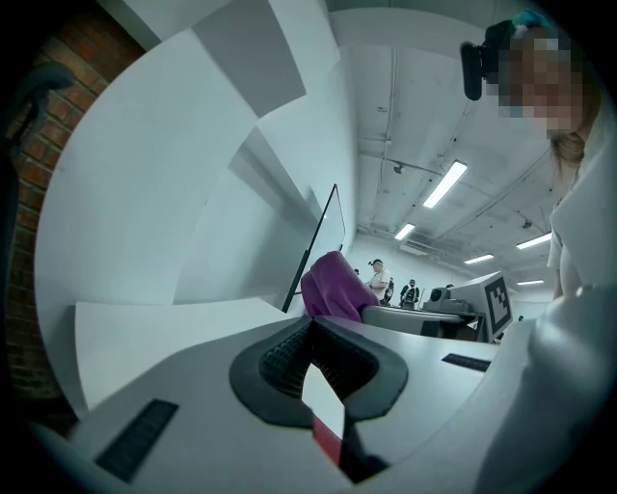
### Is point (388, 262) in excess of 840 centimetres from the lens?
No.

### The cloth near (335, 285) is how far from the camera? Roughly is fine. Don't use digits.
Fourteen centimetres.

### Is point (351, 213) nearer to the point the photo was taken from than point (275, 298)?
No.

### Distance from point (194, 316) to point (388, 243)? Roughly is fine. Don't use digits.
Four hundred ninety-nine centimetres.

